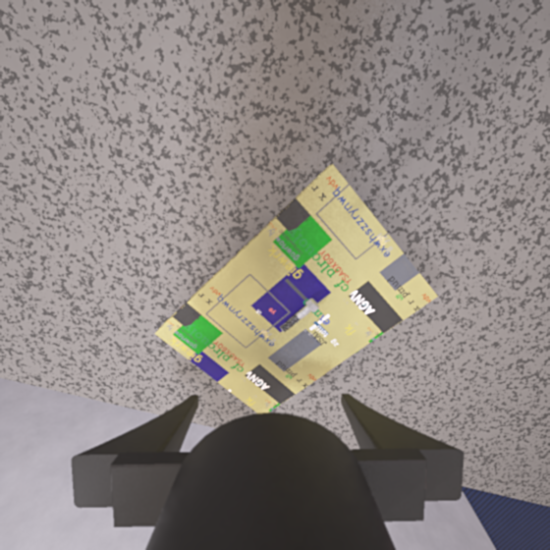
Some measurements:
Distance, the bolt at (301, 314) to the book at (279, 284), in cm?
2.9 cm
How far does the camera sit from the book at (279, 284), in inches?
7.7 in
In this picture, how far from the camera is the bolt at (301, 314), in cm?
19.7 cm
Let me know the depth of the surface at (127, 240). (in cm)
19.4 cm
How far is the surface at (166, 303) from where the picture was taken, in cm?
21.4 cm
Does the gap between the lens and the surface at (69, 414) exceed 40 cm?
yes
